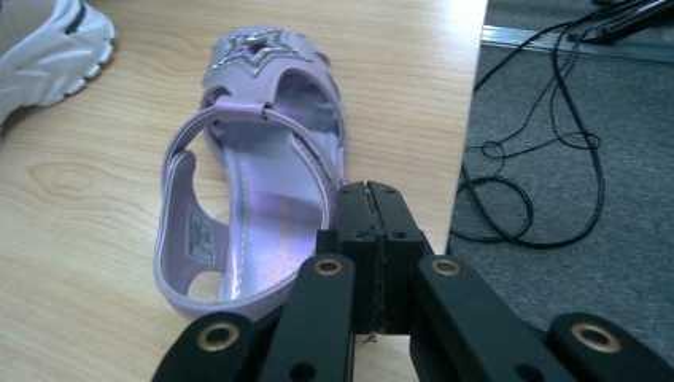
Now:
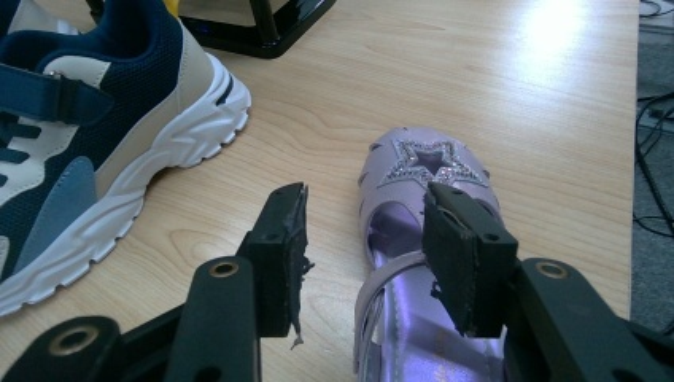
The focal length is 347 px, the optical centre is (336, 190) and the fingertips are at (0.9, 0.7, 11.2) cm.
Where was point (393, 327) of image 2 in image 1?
[241, 208]
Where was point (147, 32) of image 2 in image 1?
out of view
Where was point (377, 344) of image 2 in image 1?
[225, 224]
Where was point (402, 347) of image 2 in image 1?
[250, 225]
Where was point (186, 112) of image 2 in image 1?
[27, 40]
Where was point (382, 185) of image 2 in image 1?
[211, 76]
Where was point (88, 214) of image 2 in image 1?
out of view
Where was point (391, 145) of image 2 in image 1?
[224, 42]
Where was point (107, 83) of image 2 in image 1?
out of view
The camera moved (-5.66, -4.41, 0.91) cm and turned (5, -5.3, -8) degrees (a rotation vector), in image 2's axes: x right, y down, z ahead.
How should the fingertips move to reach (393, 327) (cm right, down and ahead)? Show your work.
Same point in image 1: (241, 208)
Lens distortion: small
Corrected for the turn = (241, 208) rotated by (-5, 5.3, 8) degrees = (271, 227)
Disparity in x = 271 - 393 = -122 px
Pixels from centre = 271 - 336 = -65 px
Depth = (focal length * move right - pixels from centre * move ahead) / disparity = (347 * (-5.66) - (-65) * 0.91) / (-122) = (-1964.02 - (-59.15)) / (-122) = -1904.87 / (-122) = 15.6 cm
Right of the camera = (x - centre x) * depth / focal length = (393 - 336) * 15.6 / 347 = 2.6 cm
Down from the camera = (y - centre y) * depth / focal length = (327 - 190) * 15.6 / 347 = 6.2 cm
Offset = (right, down, depth) - fingertips = (2.6, 6.2, 15.6) - (0.9, 0.7, 11.2) = (1.7, 5.5, 4.4) cm
Between the fingers? no
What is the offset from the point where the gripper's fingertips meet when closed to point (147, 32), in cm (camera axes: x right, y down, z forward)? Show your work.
Same point in image 1: out of view, so can't triangulate
Estimated depth ~ 19.9 cm
Right of the camera ~ -11.0 cm
Down from the camera ~ -9.1 cm
Offset = (right, down, depth) - fingertips = (-11.0, -9.1, 19.9) - (0.9, 0.7, 11.2) = (-11.9, -9.8, 8.7) cm
Between the fingers? no
